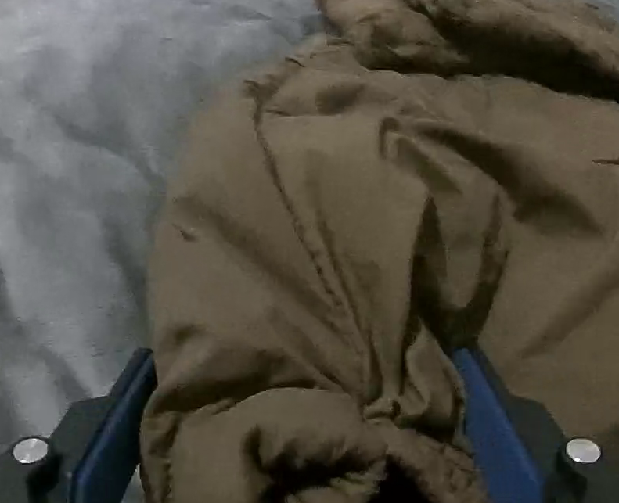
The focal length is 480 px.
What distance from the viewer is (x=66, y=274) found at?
15.2 centimetres

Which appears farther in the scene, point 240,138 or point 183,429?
point 240,138

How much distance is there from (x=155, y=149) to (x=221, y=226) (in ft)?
0.364

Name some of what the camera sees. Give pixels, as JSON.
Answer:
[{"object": "jacket", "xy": [500, 220]}]

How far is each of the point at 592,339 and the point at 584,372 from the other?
1.1cm

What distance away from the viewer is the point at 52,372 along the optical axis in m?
0.123

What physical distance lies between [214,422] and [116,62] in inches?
10.51

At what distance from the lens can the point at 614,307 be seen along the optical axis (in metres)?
0.127

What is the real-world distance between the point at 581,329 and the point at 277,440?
96 mm

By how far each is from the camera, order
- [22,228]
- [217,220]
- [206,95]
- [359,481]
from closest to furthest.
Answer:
[359,481]
[217,220]
[22,228]
[206,95]

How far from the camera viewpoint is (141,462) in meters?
0.090

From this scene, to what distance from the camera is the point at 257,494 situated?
0.084m

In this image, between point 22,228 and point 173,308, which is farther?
point 22,228

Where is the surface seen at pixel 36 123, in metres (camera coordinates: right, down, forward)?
(-0.145, -0.067, 0.221)

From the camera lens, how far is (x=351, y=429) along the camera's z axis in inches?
3.59

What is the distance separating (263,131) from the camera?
0.147m

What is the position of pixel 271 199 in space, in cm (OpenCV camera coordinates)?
(-1.0, -1.4, 12.6)

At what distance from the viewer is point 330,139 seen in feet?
0.456
